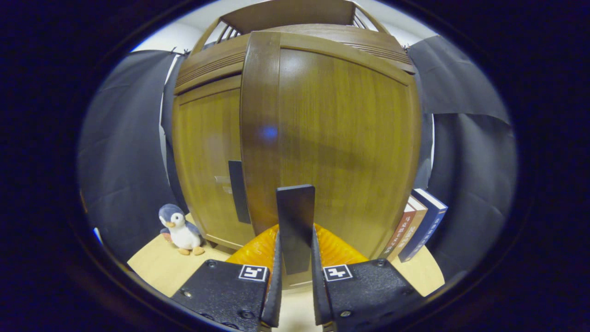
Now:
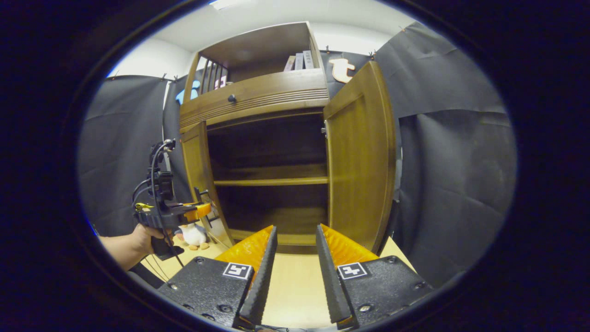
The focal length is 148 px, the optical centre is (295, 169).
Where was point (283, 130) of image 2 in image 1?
hidden
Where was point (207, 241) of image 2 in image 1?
[202, 245]
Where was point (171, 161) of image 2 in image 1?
[167, 140]
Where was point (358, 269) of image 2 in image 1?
on the gripper
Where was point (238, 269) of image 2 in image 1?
on the gripper
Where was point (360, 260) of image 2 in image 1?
on the gripper
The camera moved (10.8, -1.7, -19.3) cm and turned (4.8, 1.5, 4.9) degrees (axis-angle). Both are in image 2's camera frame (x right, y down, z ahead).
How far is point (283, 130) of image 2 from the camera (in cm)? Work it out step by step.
In image 1: hidden, so can't triangulate
Estimated depth ≈ 69.8 cm
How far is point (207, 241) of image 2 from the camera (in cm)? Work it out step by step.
In image 1: (202, 245)
Lens distortion: too large to triangulate
Estimated depth ≈ 59.3 cm
